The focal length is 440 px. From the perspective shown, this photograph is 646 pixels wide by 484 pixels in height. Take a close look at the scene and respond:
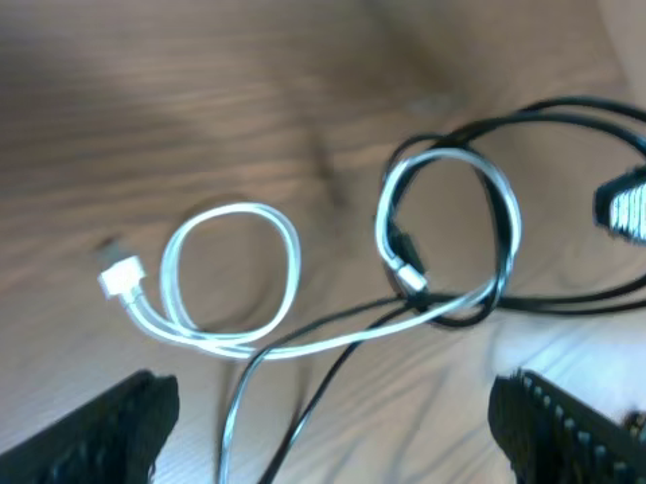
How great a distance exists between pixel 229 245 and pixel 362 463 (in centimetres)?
18.6

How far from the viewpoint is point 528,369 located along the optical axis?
0.433 metres

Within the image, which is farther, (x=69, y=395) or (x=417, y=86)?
(x=417, y=86)

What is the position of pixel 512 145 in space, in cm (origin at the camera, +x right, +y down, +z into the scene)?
(21.4, -10.9, 48.6)

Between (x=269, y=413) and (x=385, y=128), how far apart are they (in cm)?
25.4

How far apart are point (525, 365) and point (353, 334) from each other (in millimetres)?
212

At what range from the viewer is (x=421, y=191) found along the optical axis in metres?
0.399

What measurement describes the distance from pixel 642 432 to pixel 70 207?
0.634 metres

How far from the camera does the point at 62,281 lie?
243 mm

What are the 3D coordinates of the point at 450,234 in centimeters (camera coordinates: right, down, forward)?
(12.0, -0.7, 40.8)

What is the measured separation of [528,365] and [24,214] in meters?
0.440

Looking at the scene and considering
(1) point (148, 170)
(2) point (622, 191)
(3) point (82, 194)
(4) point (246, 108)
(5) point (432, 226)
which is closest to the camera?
(2) point (622, 191)

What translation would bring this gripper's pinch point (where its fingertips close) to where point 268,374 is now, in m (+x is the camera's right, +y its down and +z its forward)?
(-0.039, 0.055, 0.199)

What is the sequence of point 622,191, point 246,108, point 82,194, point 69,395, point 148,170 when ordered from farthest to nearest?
point 246,108 > point 148,170 > point 82,194 > point 69,395 > point 622,191

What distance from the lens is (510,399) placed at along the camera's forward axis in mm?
93

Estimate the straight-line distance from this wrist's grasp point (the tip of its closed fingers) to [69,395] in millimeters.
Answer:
202

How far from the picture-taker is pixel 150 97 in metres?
0.287

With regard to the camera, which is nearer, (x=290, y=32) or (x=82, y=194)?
(x=82, y=194)

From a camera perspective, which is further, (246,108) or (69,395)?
(246,108)

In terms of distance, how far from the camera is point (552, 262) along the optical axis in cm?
48.5

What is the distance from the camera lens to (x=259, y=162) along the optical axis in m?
0.319

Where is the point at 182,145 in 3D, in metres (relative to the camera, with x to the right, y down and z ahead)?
(-0.093, -0.064, 0.292)

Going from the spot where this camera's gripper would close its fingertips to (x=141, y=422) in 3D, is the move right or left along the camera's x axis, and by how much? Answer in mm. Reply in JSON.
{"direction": "left", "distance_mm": 38}

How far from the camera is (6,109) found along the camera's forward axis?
0.802 ft

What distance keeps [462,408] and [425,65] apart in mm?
329

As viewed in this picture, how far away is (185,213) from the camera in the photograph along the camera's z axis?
28.5cm

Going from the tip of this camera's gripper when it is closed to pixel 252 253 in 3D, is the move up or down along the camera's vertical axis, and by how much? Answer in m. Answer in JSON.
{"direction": "up", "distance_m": 0.026}
